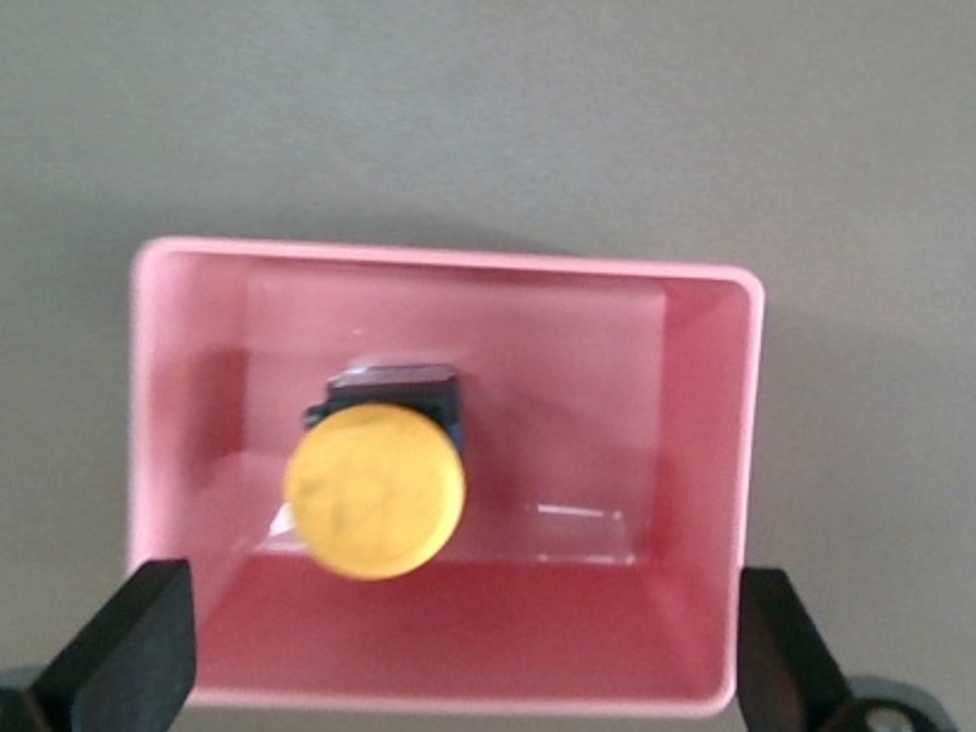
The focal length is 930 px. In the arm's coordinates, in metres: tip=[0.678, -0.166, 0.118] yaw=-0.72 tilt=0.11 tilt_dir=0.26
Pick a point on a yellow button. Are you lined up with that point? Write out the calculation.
Yellow button: pixel (376, 474)
Where the gripper would land: (472, 434)
Offset right in the image ≈ -0.021 m
Offset up in the image ≈ 0.009 m (measured parallel to the ground, though from here the point appears below the landing spot)
Image right, in the arm's axes = (cos(yaw), sin(yaw)) = (cos(-0.72), sin(-0.72)) = (0.752, -0.659)
Image up, in the arm's axes = (-sin(yaw), cos(yaw)) = (0.659, 0.752)
Move = offset right × image right + offset up × image up = -0.021 × (0.752, -0.659) + 0.009 × (0.659, 0.752) = (-0.010, 0.021) m
Target = tip + move = (0.678, -0.166) + (-0.010, 0.021) = (0.668, -0.145) m
Length of the move = √((-0.010)² + 0.021²) = 0.023 m
Lined up (within 0.02 m)? 0.023 ≥ 0.02, so no
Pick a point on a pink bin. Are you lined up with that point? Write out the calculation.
Pink bin: pixel (580, 594)
Where the gripper would land: (472, 434)
Offset right in the image ≈ 0.031 m
Offset up in the image ≈ -0.047 m
Image right, in the arm's axes = (cos(yaw), sin(yaw)) = (cos(-0.72), sin(-0.72)) = (0.752, -0.659)
Image up, in the arm's axes = (-sin(yaw), cos(yaw)) = (0.659, 0.752)
Move = offset right × image right + offset up × image up = 0.031 × (0.752, -0.659) + (-0.047) × (0.659, 0.752) = (-0.008, -0.056) m
Target = tip + move = (0.678, -0.166) + (-0.008, -0.056) = (0.670, -0.222) m
Length of the move = √((-0.008)² + (-0.056)²) = 0.057 m
Lined up (within 0.02 m)? 0.057 ≥ 0.02, so no
